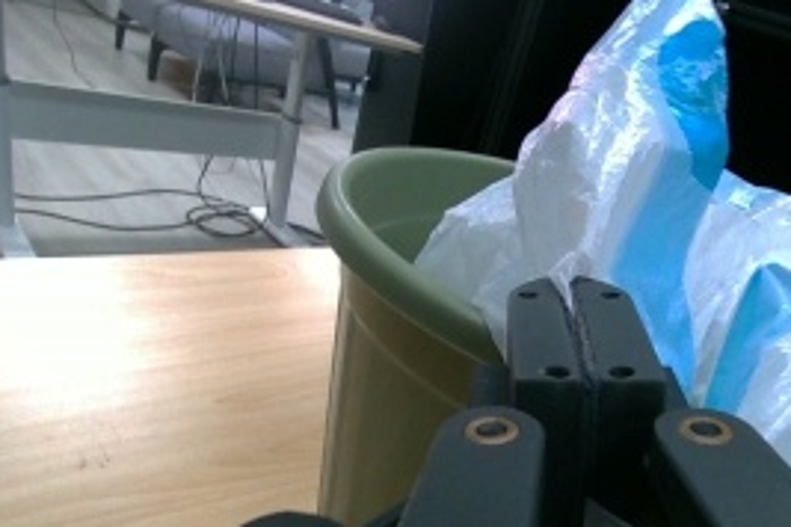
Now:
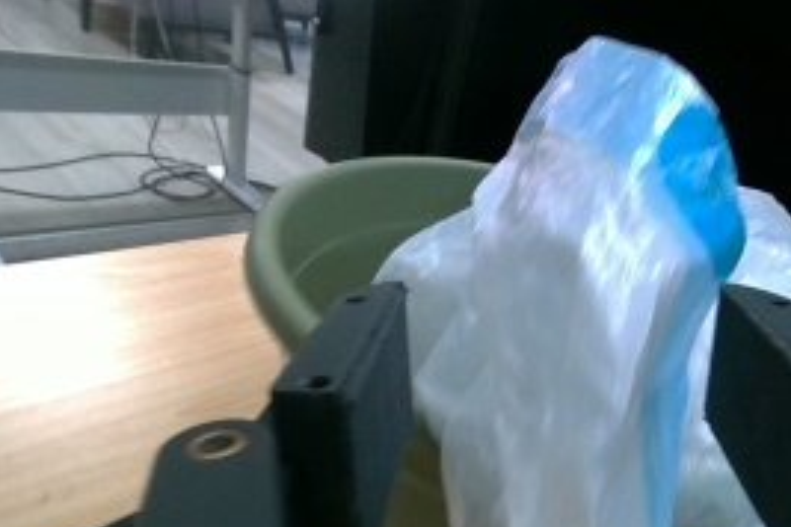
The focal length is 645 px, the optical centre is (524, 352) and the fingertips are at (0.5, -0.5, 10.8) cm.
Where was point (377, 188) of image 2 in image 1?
[435, 177]
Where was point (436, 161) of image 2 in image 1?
[486, 159]
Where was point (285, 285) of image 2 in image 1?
[364, 227]
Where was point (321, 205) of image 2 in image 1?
[383, 183]
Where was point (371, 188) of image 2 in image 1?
[430, 176]
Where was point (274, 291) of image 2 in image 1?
[353, 228]
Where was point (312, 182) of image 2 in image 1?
[377, 158]
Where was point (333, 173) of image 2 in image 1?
[398, 154]
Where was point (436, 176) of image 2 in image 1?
[484, 175]
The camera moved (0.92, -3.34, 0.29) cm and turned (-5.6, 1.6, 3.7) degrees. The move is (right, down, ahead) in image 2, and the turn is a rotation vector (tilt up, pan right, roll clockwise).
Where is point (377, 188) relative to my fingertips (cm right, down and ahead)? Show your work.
Match in image 1: (435, 177)
Lens distortion: small
Without the rotation = (435, 177) rotated by (5.6, -1.6, -3.7) degrees = (400, 113)
Disparity in y = 113 − 188 = -75 px
Pixels from centre = 113 − 352 = -239 px
Depth = (focal length × move down − pixels from centre × move ahead) ÷ disparity = (645 × (-3.34) − (-239) × 0.29) ÷ (-75) = (-2154.3 − (-69.31)) ÷ (-75) = -2084.99 ÷ (-75) = 27.8 cm
Right of the camera = (x − centre x) × depth ÷ focal length = (377 − 524) × 27.8 ÷ 645 = -6.3 cm
Down from the camera = (y − centre y) × depth ÷ focal length = (188 − 352) × 27.8 ÷ 645 = -7.1 cm
From the fingertips = (right, down, depth) − fingertips = (-6.3, -7.1, 27.8) − (0.5, -0.5, 10.8) = (-6.8, -6.6, 17.0) cm
Between the fingers? no
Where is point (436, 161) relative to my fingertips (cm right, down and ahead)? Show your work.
Match in image 1: (486, 159)
Lens distortion: small
Without the rotation = (486, 159) rotated by (5.6, -1.6, -3.7) degrees = (451, 91)
Disparity in y = 91 − 161 = -70 px
Pixels from centre = 91 − 352 = -261 px
Depth = (focal length × move down − pixels from centre × move ahead) ÷ disparity = (645 × (-3.34) − (-261) × 0.29) ÷ (-70) = (-2154.3 − (-75.69)) ÷ (-70) = -2078.61 ÷ (-70) = 29.7 cm
Right of the camera = (x − centre x) × depth ÷ focal length = (436 − 524) × 29.7 ÷ 645 = -4.1 cm
Down from the camera = (y − centre y) × depth ÷ focal length = (161 − 352) × 29.7 ÷ 645 = -8.8 cm
From the fingertips = (right, down, depth) − fingertips = (-4.1, -8.8, 29.7) − (0.5, -0.5, 10.8) = (-4.6, -8.3, 18.9) cm
Between the fingers? no
